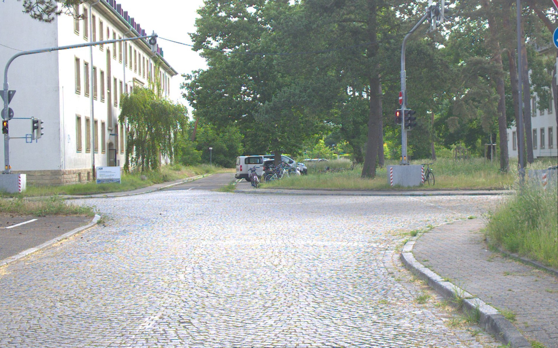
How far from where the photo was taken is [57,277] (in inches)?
519

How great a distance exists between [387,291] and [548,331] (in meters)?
3.24

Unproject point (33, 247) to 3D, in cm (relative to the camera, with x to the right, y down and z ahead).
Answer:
(-444, 139, 1814)

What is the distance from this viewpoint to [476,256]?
14.4 m

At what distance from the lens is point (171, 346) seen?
26.7 ft

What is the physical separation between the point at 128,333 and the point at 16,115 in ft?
124

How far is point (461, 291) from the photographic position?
10.0 m

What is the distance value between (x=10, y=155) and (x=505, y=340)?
159ft

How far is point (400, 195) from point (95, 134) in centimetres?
2946

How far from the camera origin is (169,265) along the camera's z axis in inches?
553

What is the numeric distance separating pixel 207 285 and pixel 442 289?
279 centimetres

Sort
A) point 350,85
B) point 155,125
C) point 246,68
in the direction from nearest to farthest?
point 350,85
point 246,68
point 155,125

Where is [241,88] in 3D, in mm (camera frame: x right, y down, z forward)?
(-2211, -4999, 61228)

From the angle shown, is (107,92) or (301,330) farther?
(107,92)

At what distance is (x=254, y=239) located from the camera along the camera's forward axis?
18277 millimetres

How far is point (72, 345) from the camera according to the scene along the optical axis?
8.23m

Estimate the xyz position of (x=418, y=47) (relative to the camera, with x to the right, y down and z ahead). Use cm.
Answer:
(650, -566, 4599)

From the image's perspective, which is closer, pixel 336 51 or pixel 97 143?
pixel 336 51

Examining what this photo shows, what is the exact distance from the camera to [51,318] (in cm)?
965

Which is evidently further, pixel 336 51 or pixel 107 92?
pixel 107 92

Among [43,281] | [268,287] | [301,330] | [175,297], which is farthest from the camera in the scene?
[43,281]

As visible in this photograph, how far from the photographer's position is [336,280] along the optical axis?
1231cm

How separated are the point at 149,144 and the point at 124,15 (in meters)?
9.51
